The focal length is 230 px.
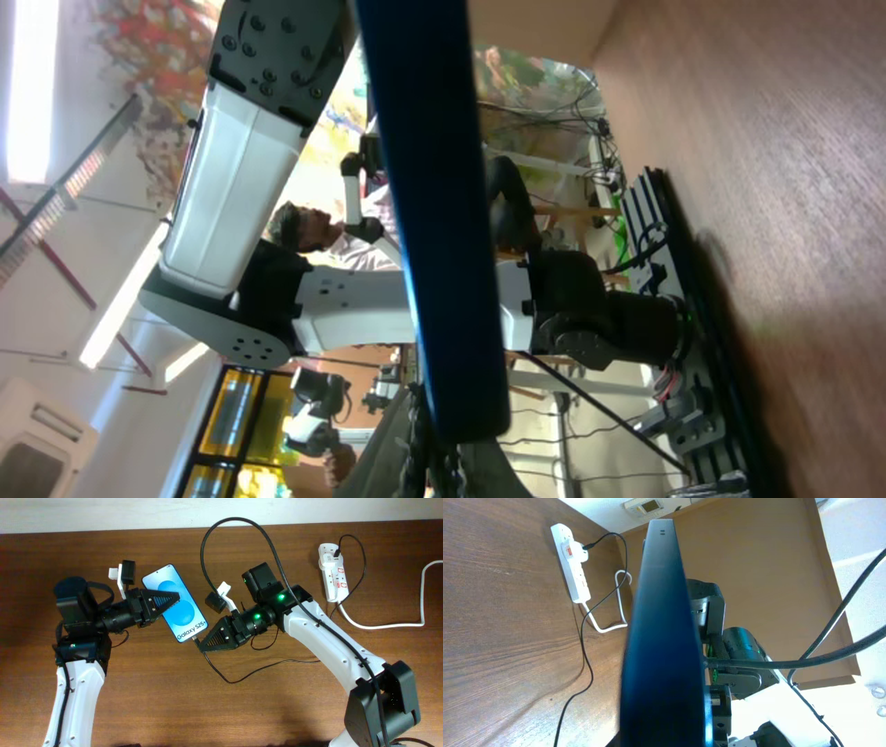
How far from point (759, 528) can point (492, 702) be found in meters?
0.98

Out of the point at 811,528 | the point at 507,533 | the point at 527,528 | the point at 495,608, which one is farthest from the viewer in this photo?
the point at 811,528

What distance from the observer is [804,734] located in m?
0.34

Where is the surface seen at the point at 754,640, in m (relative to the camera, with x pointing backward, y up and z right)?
(-0.309, -0.025, 0.124)

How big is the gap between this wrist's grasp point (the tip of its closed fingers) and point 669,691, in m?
0.05

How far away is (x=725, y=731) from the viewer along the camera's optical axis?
21.8cm

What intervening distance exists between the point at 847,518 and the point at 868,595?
696 millimetres

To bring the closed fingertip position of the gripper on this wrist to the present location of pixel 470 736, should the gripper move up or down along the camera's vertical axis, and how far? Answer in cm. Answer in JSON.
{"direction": "down", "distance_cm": 11.4}

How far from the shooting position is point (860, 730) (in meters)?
2.33

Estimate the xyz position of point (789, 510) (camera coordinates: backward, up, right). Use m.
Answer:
(-0.866, 0.439, 0.484)

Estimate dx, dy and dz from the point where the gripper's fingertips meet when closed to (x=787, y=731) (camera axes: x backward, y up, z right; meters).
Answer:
(-0.243, -0.132, 0.187)

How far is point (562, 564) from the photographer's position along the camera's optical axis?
1.879 ft

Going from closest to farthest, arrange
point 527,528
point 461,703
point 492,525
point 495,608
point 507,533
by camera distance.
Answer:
point 461,703 < point 495,608 < point 492,525 < point 507,533 < point 527,528

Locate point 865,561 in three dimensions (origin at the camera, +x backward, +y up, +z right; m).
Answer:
(-1.846, 0.506, 1.660)

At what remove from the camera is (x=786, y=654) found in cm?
88.8

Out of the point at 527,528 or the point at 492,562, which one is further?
the point at 527,528

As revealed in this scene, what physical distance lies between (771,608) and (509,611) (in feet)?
2.82

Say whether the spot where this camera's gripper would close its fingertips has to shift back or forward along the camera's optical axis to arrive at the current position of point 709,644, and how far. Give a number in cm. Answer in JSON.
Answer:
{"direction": "forward", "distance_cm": 18.0}

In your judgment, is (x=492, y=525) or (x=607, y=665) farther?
(x=607, y=665)

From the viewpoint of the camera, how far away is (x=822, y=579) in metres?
0.85

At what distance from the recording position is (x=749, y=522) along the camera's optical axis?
0.90 metres

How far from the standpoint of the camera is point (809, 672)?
0.90m

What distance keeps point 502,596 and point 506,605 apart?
0.02m

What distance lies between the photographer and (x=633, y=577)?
103.1 centimetres

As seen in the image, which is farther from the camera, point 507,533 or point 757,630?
point 757,630

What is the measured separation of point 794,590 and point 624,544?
0.75 meters

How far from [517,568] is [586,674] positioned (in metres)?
0.28
